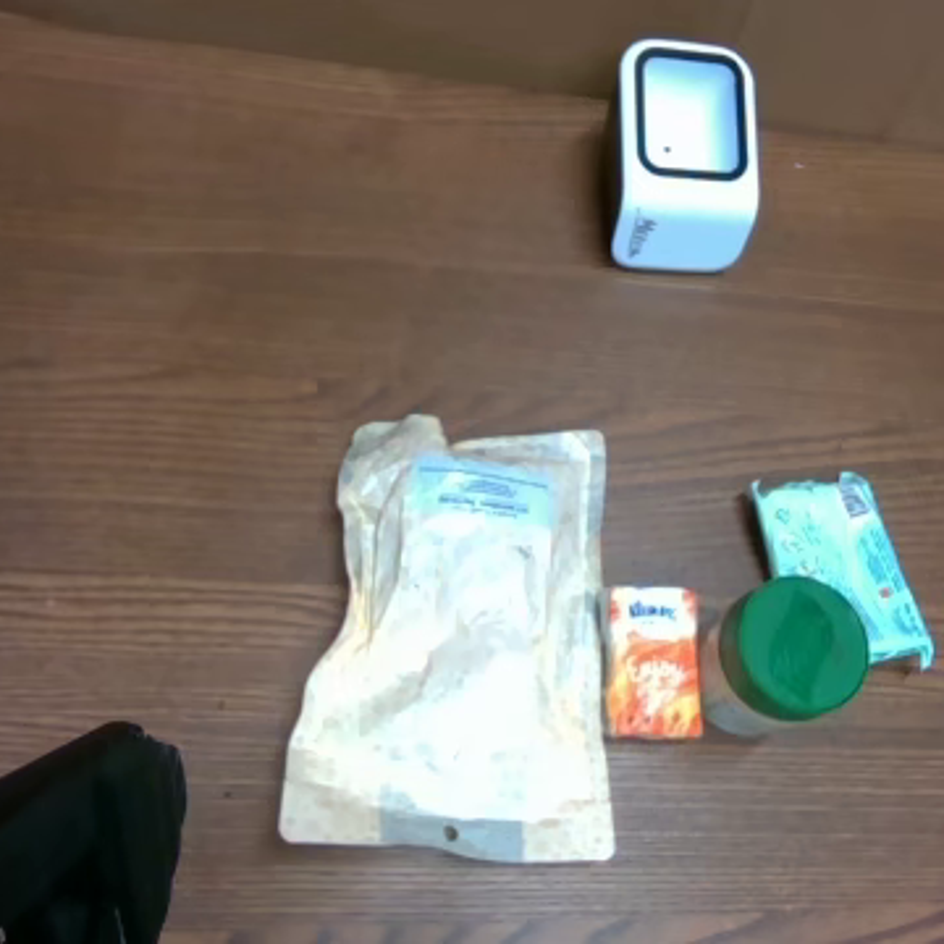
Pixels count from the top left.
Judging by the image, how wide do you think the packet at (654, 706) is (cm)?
4.6 centimetres
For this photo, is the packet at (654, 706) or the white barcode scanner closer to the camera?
the packet
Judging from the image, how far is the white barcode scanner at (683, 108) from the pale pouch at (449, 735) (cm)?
39.4 centimetres
